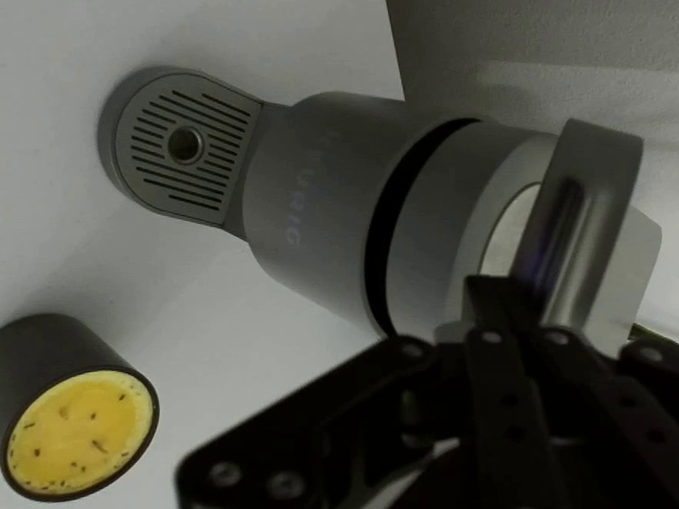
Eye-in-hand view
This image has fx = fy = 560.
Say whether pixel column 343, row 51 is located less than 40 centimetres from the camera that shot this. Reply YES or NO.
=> NO
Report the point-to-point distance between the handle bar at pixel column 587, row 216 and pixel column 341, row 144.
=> approx. 12.4 centimetres
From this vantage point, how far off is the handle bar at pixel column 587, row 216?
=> approx. 15.3 centimetres
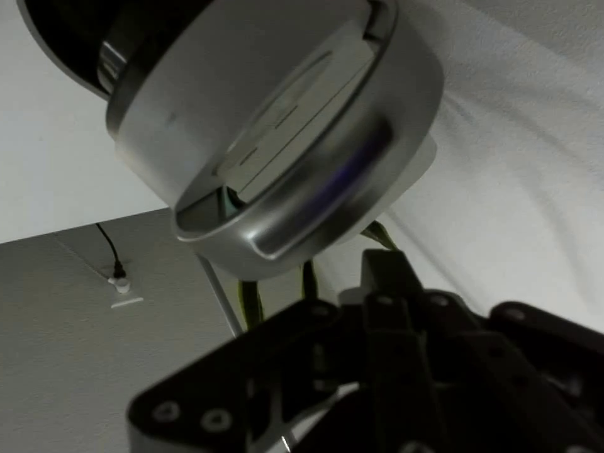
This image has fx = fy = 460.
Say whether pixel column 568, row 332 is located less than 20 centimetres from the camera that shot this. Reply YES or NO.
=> YES
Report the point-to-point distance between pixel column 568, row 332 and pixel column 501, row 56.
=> approx. 57.7 centimetres
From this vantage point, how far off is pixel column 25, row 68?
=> approx. 46.4 centimetres
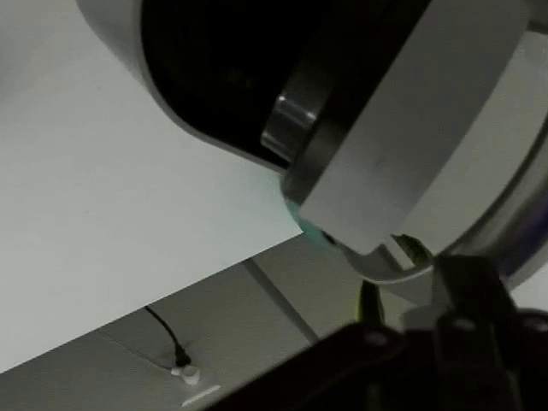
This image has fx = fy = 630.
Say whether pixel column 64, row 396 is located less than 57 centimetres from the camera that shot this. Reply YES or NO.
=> NO
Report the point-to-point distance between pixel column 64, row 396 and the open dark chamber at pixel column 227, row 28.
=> approx. 102.1 centimetres
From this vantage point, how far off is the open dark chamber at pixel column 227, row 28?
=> approx. 25.3 centimetres
